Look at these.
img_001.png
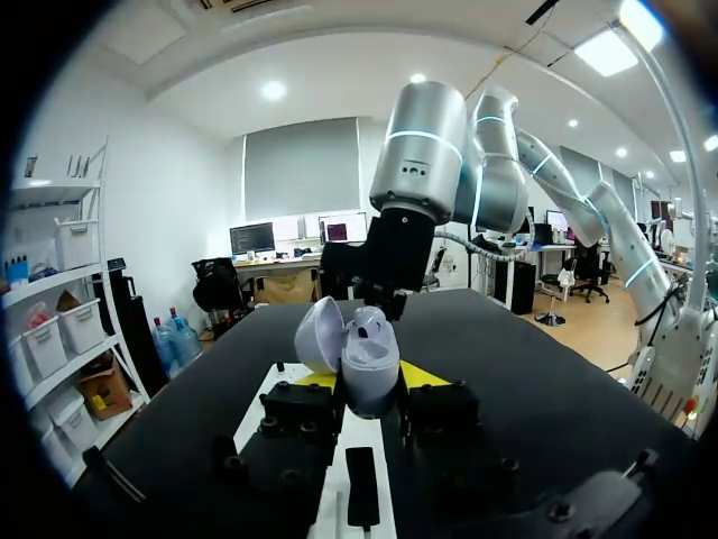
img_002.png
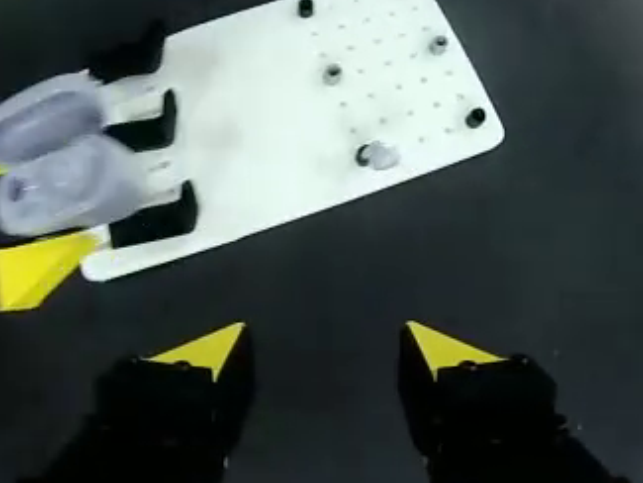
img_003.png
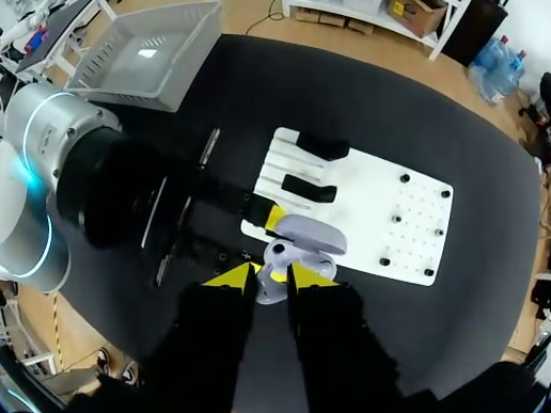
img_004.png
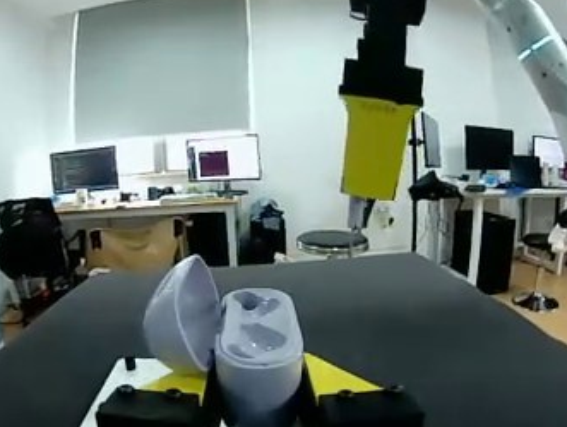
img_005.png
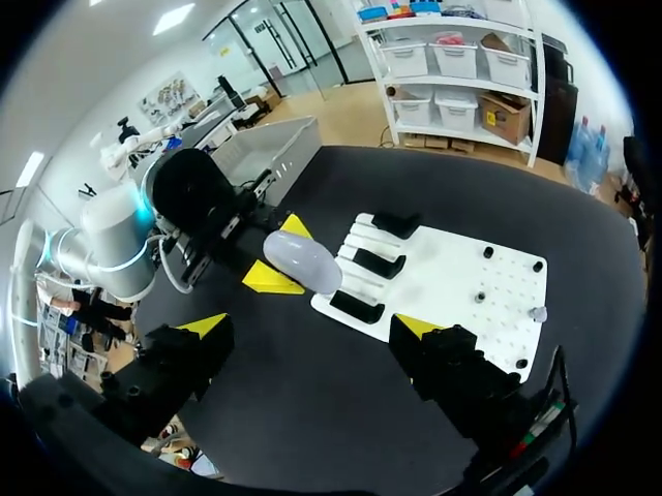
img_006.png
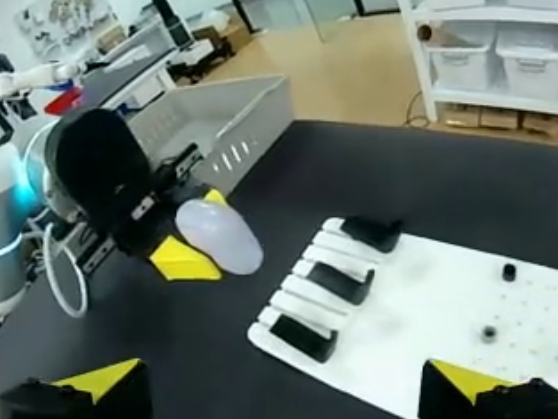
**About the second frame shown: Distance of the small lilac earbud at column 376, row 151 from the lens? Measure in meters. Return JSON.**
{"answer_m": 0.23}

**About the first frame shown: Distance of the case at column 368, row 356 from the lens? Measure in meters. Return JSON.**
{"answer_m": 0.10}

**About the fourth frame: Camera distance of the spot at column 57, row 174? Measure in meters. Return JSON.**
{"answer_m": 2.49}

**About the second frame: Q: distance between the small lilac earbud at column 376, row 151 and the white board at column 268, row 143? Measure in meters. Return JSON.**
{"answer_m": 0.07}

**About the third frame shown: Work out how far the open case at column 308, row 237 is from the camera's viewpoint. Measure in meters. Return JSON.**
{"answer_m": 0.14}

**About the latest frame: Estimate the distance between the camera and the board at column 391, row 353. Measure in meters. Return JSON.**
{"answer_m": 0.27}

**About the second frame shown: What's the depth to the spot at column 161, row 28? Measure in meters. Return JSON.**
{"answer_m": 0.23}

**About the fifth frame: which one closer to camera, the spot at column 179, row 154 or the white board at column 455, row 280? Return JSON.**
{"answer": "spot at column 179, row 154"}

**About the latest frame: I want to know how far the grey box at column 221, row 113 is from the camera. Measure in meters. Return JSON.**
{"answer_m": 0.72}

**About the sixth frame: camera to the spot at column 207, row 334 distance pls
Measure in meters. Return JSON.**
{"answer_m": 0.36}

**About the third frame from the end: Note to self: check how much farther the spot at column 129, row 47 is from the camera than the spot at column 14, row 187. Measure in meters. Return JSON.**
{"answer_m": 0.43}

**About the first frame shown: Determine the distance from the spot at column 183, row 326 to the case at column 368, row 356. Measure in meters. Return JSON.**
{"answer_m": 1.91}

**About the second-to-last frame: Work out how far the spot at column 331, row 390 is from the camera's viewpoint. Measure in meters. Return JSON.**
{"answer_m": 0.21}

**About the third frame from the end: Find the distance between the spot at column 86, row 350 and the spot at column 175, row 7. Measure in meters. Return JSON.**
{"answer_m": 3.06}

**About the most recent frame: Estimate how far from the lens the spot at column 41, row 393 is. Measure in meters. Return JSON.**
{"answer_m": 0.07}

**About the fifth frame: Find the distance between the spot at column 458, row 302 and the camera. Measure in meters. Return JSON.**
{"answer_m": 0.20}

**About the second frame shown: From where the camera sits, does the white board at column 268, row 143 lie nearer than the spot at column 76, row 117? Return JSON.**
{"answer": false}

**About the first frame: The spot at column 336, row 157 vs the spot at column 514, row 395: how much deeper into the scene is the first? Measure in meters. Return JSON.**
{"answer_m": 2.46}

